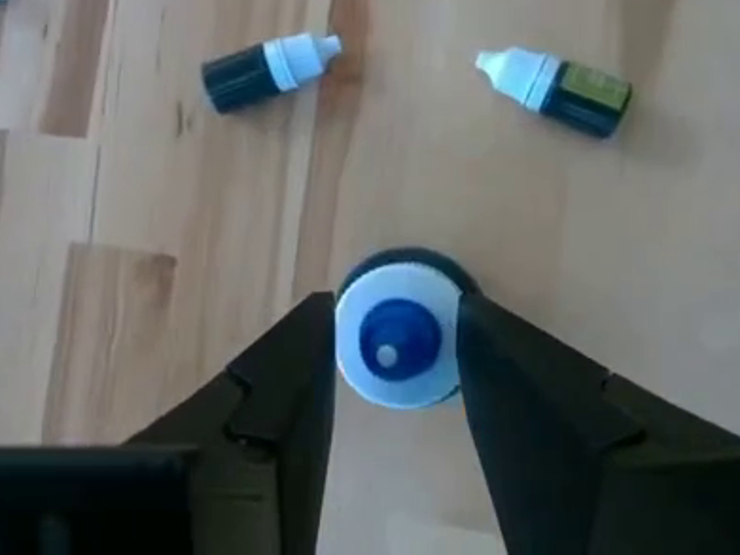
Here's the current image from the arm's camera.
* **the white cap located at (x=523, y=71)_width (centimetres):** 1.6
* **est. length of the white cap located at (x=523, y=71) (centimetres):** 2.5
